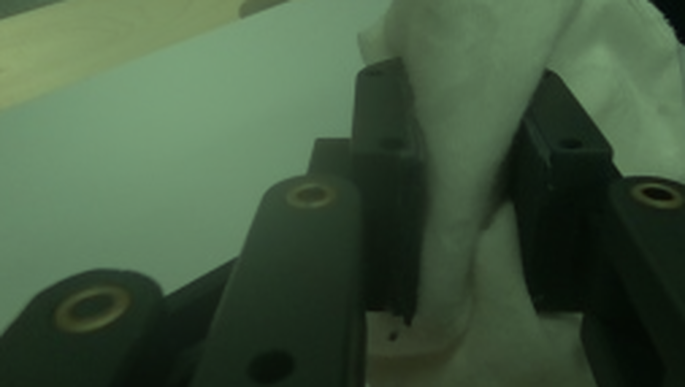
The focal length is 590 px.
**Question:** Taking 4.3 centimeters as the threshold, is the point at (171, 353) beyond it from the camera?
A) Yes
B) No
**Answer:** A)

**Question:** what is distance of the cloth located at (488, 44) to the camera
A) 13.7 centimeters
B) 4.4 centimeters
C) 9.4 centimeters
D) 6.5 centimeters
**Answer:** C)

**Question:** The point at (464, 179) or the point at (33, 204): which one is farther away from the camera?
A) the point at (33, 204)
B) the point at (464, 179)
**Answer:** A)

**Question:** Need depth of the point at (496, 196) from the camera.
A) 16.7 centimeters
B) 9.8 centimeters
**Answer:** B)

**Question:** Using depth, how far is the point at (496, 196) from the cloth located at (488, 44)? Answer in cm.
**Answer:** 2.6 centimeters

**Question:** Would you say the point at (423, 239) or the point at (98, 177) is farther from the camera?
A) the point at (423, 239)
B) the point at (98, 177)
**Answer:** B)

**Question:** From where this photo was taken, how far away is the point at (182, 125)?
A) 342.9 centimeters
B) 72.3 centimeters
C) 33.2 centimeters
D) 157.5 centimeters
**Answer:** C)

